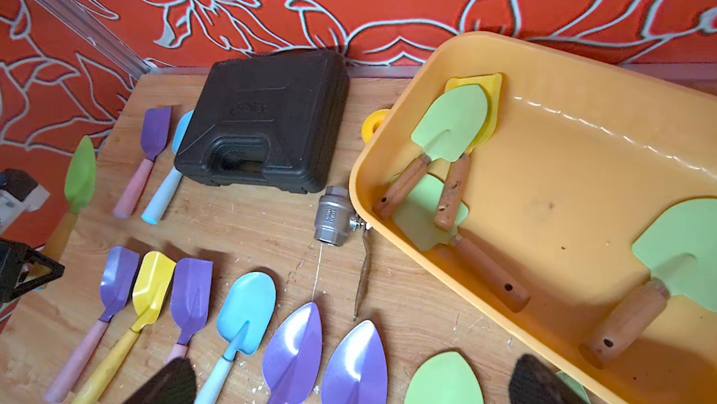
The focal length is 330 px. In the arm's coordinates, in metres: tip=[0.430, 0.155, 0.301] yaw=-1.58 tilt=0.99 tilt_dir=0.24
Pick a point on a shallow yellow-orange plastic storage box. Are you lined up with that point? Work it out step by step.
Shallow yellow-orange plastic storage box: pixel (608, 144)
Going straight down, the gripper lands at: (451, 373)
Gap right in the picture ≈ 0.189 m
Gap up in the picture ≈ 0.205 m
Picture right, in the arm's axes = (cos(yaw), sin(yaw)) = (cos(-1.58), sin(-1.58)) = (-0.009, -1.000)
Picture up, in the arm's axes = (-sin(yaw), cos(yaw)) = (1.000, -0.009)
Move = gap right × picture right + gap up × picture up = 0.189 × (-0.009, -1.000) + 0.205 × (1.000, -0.009) = (0.203, -0.191) m
Goal = tip + move = (0.430, 0.155) + (0.203, -0.191) = (0.633, -0.036) m
Distance to move = √(0.203² + (-0.191)²) = 0.279 m
Lined up (within 0.02 m)? 0.279 ≥ 0.02, so no
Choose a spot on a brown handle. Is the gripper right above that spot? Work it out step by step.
Brown handle: pixel (642, 307)
Going straight down, the gripper lands at: (451, 373)
Gap right in the picture ≈ 0.164 m
Gap up in the picture ≈ 0.049 m
Picture right, in the arm's axes = (cos(yaw), sin(yaw)) = (cos(-1.58), sin(-1.58)) = (-0.009, -1.000)
Picture up, in the arm's axes = (-sin(yaw), cos(yaw)) = (1.000, -0.009)
Move = gap right × picture right + gap up × picture up = 0.164 × (-0.009, -1.000) + 0.049 × (1.000, -0.009) = (0.048, -0.164) m
Goal = tip + move = (0.430, 0.155) + (0.048, -0.164) = (0.478, -0.009) m
Distance to move = √(0.048² + (-0.164)²) = 0.171 m
Lined up (within 0.02 m)? 0.171 ≥ 0.02, so no
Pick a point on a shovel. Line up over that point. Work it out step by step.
Shovel: pixel (249, 302)
Going straight down, the gripper lands at: (451, 373)
Gap right in the picture ≈ -0.240 m
Gap up in the picture ≈ 0.071 m
Picture right, in the arm's axes = (cos(yaw), sin(yaw)) = (cos(-1.58), sin(-1.58)) = (-0.009, -1.000)
Picture up, in the arm's axes = (-sin(yaw), cos(yaw)) = (1.000, -0.009)
Move = gap right × picture right + gap up × picture up = -0.240 × (-0.009, -1.000) + 0.071 × (1.000, -0.009) = (0.073, 0.239) m
Goal = tip + move = (0.430, 0.155) + (0.073, 0.239) = (0.503, 0.394) m
Distance to move = √(0.073² + 0.239²) = 0.250 m
Lined up already (within 0.02 m)? 0.250 ≥ 0.02, so no
